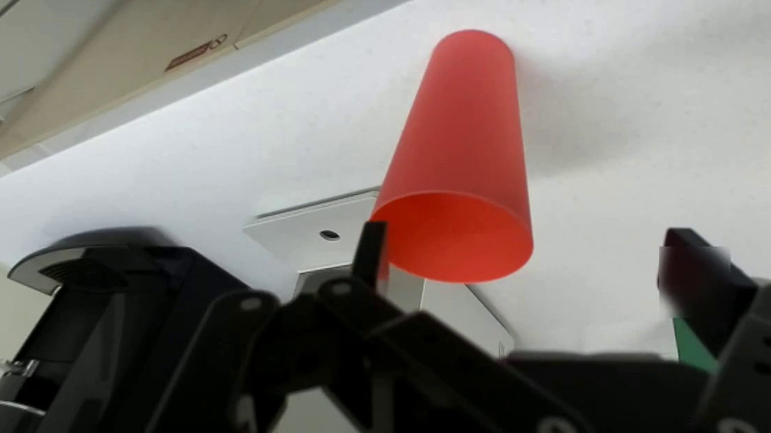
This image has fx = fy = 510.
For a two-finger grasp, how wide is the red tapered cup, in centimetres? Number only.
7.2
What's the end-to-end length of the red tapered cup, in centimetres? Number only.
15.2
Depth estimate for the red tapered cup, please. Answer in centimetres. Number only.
29.9
